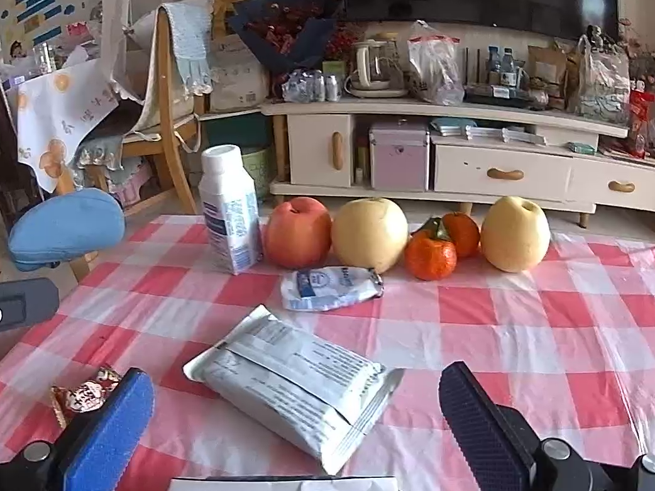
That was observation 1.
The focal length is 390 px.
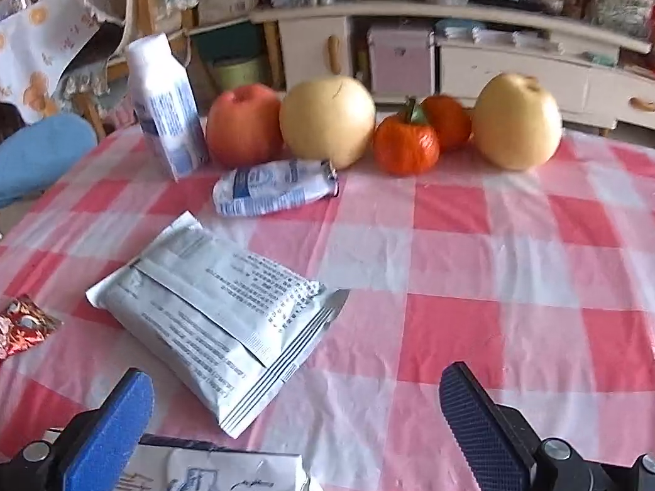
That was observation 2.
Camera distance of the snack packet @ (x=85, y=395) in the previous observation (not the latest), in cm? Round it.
25 cm
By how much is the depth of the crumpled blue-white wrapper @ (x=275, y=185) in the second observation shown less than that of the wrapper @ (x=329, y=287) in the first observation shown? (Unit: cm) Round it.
7 cm
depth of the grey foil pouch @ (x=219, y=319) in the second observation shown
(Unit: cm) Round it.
19 cm
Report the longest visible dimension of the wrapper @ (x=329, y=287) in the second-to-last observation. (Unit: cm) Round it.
9 cm
